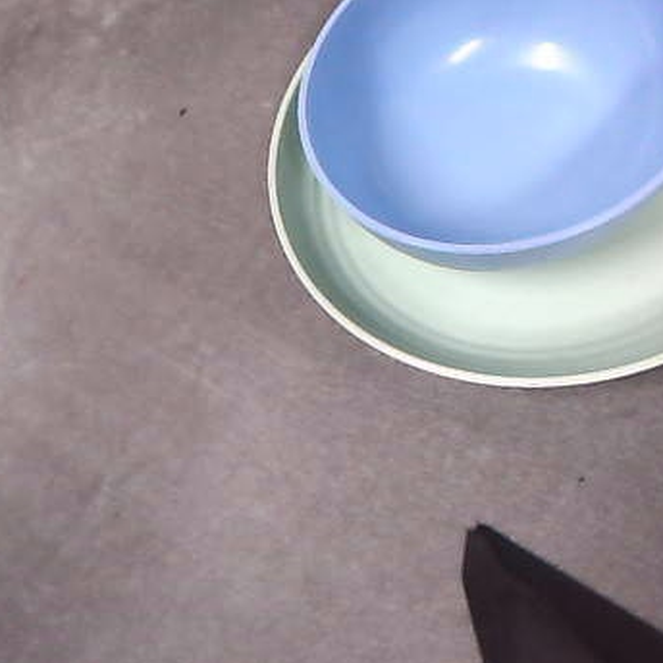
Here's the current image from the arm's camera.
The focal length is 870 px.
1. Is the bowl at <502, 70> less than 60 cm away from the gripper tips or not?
Yes
